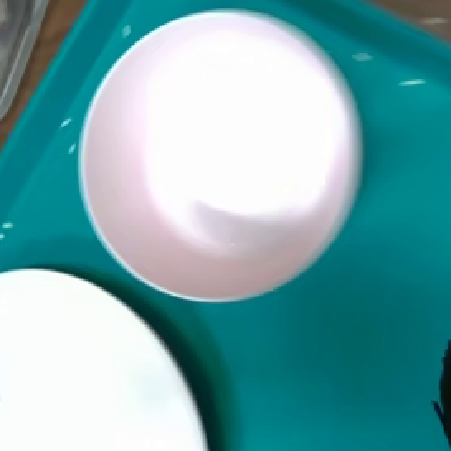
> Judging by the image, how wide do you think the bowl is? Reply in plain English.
In reality, the bowl is 123 mm wide.
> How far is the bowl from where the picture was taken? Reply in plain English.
The bowl appears at a camera distance of 261 mm.
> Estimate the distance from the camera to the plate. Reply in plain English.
The photo places the plate at a depth of 277 mm.
